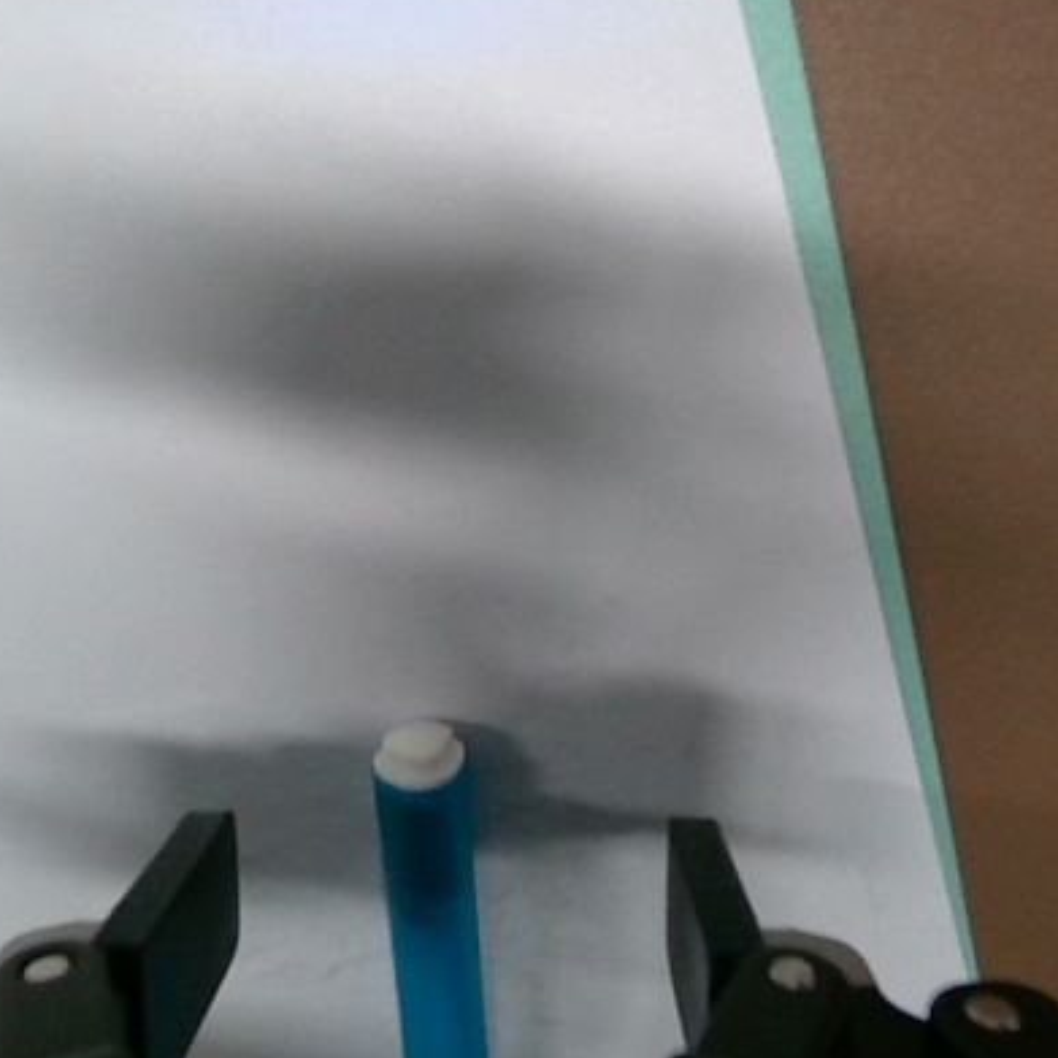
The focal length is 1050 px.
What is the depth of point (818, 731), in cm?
18.5
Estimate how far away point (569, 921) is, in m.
0.193
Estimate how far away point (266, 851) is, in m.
0.187
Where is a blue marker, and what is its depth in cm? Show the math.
Location: (437, 945)
Edge pixels: (390, 929), (480, 923)
Size in the image = √((480 − 390)² + (929 − 923)²) = 90 px
True size ≈ 1.5 cm
Depth = focal length × true size / size in the image = 1050 × 1.5 / 90 = 17.5 cm
